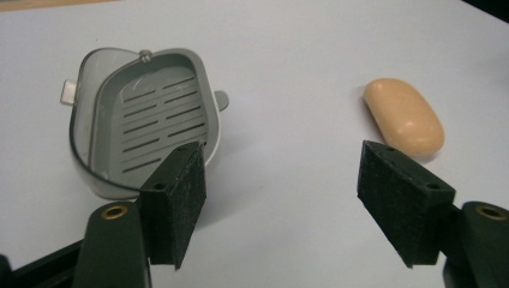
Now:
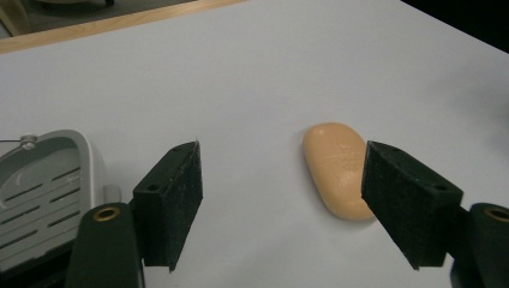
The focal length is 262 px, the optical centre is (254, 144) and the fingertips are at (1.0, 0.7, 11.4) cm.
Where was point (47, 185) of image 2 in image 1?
[159, 91]
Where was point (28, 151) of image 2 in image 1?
[144, 64]
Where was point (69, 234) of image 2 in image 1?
[186, 123]
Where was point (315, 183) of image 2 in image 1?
[377, 122]
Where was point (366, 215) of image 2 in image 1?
[427, 151]
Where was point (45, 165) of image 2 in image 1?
[157, 76]
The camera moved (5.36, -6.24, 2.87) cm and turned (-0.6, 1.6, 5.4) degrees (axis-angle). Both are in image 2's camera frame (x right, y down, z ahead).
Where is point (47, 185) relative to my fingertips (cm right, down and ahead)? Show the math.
Match in image 1: (159, 91)
Lens distortion: small
Without the rotation = (159, 91) rotated by (0.6, -1.6, -5.4) degrees = (146, 97)
Disparity in x = 146 - 47 = 99 px
Pixels from centre = 146 - 254 = -108 px
Depth = (focal length * move right - pixels from centre * move ahead) / disparity = (262 * 5.36 - (-108) * 2.87) / 99 = (1404.32 - (-309.96)) / 99 = 1714.28 / 99 = 17.3 cm
Right of the camera ~ -13.9 cm
Down from the camera ~ 2.8 cm
From the fingertips = (right, down, depth) - fingertips = (-13.9, 2.8, 17.3) - (1.0, 0.7, 11.4) = (-14.9, 2.1, 5.9) cm
Between the fingers? no
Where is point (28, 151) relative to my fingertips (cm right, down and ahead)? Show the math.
Match in image 1: (144, 64)
Lens distortion: small
Without the rotation = (144, 64) rotated by (0.6, -1.6, -5.4) degrees = (128, 71)
Disparity in x = 128 - 28 = 100 px
Pixels from centre = 128 - 254 = -126 px
Depth = (focal length * move right - pixels from centre * move ahead) / disparity = (262 * 5.36 - (-126) * 2.87) / 100 = (1404.32 - (-361.62)) / 100 = 1765.94 / 100 = 17.7 cm
Right of the camera ~ -15.5 cm
Down from the camera ~ 0.5 cm
From the fingertips = (right, down, depth) - fingertips = (-15.5, 0.5, 17.7) - (1.0, 0.7, 11.4) = (-16.5, -0.2, 6.3) cm
Between the fingers? no
